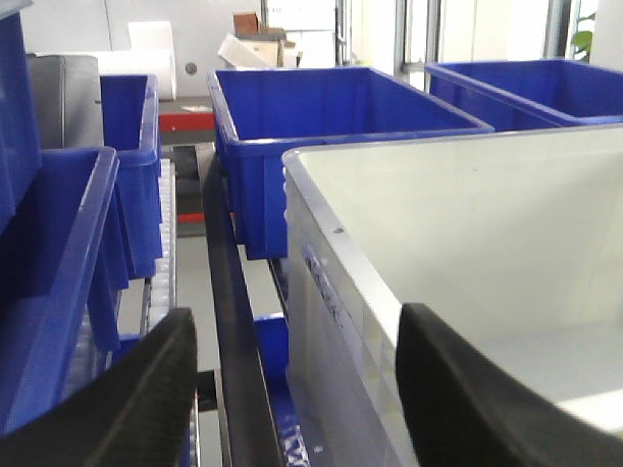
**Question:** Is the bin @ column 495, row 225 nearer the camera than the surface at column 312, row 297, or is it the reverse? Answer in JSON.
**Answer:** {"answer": "surface at column 312, row 297"}

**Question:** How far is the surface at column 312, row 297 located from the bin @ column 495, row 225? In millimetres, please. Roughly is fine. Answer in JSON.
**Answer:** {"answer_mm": 215}

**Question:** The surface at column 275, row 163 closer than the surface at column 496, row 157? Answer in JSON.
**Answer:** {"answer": false}

